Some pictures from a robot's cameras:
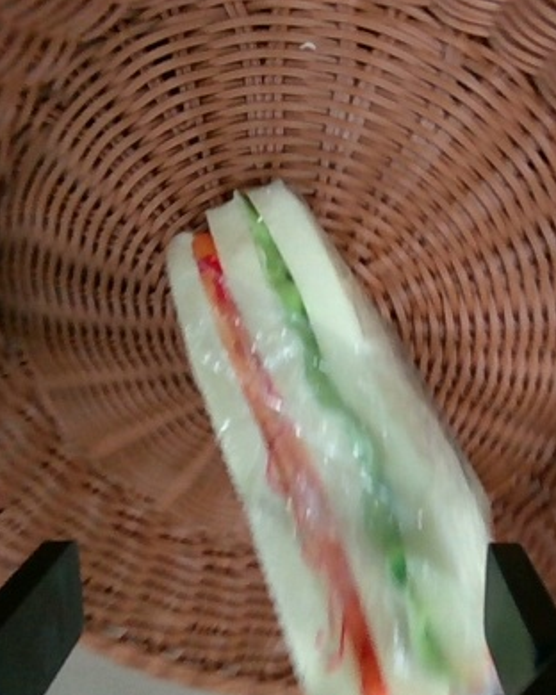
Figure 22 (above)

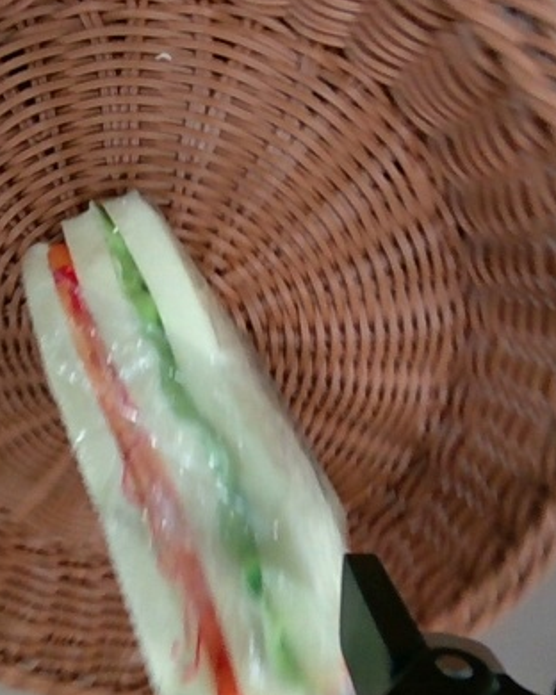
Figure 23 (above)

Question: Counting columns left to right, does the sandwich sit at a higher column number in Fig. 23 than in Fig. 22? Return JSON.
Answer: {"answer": "no"}

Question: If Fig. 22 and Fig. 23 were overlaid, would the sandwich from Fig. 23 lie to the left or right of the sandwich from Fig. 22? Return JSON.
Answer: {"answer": "left"}

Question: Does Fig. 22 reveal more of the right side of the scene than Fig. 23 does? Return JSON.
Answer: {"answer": "no"}

